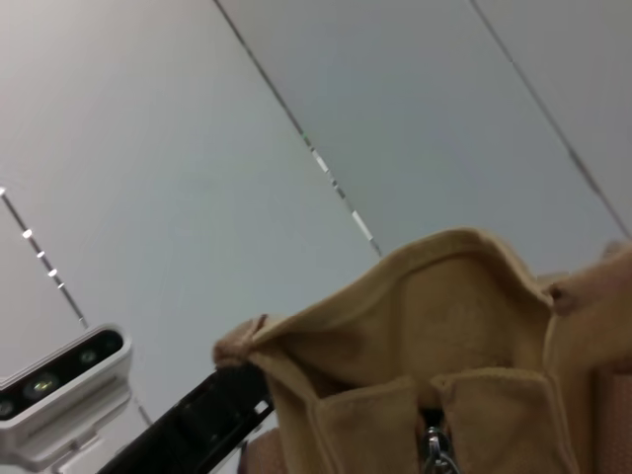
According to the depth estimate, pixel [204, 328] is 31 in from the camera.
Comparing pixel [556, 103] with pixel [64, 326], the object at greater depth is pixel [64, 326].
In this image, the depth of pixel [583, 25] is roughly 19 in.
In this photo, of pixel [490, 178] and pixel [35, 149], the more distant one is pixel [35, 149].
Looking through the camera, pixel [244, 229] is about 33 in away.
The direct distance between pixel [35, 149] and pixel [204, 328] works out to 12 in.
